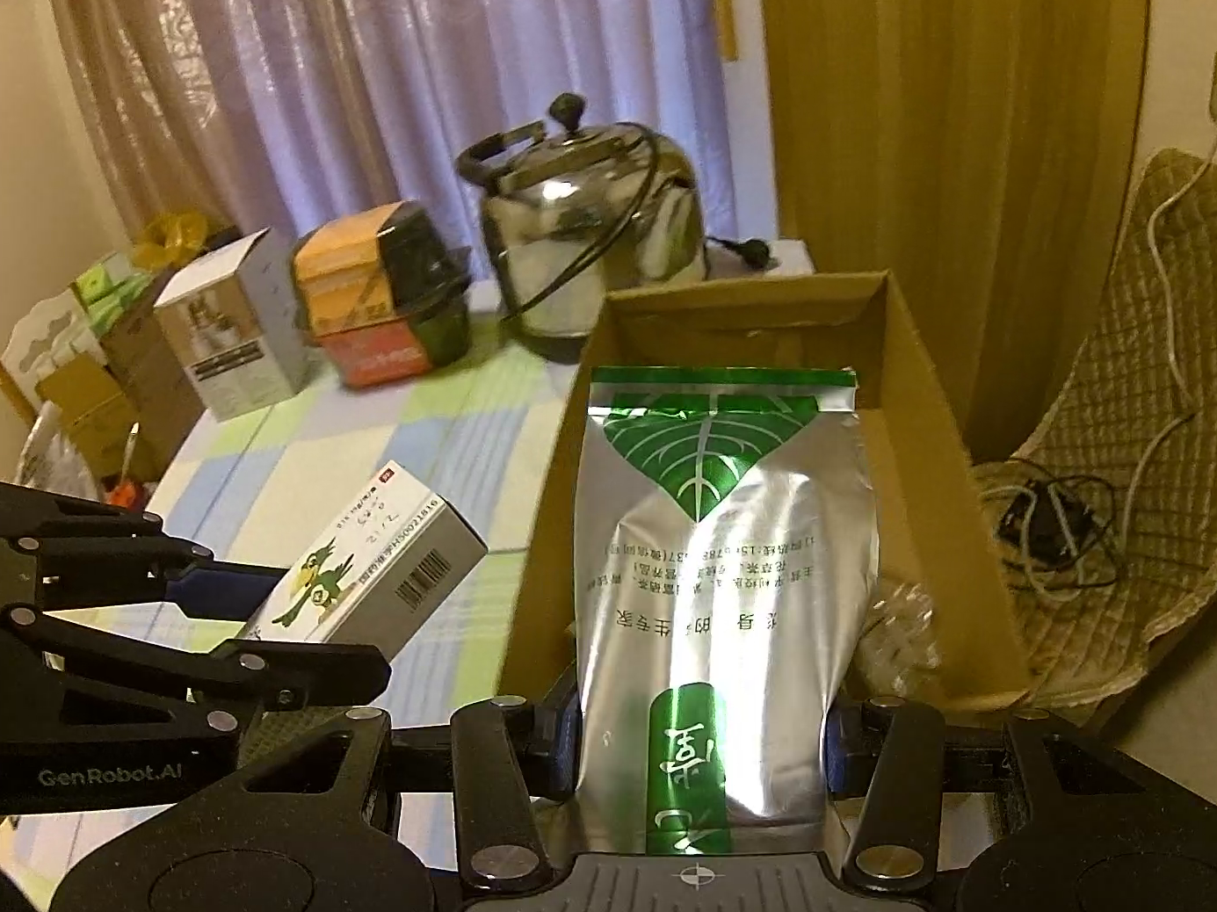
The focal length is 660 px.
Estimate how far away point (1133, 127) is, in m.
0.615
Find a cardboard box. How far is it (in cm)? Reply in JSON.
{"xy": [226, 313], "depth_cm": 57.4}
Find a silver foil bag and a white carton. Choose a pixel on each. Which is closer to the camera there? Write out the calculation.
Silver foil bag: pixel (724, 495), depth ≈ 13.6 cm
White carton: pixel (382, 567), depth ≈ 17.0 cm
Comparison: 13.6 < 17.0
Answer: silver foil bag
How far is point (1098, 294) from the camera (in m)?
0.819
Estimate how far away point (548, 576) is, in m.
0.319
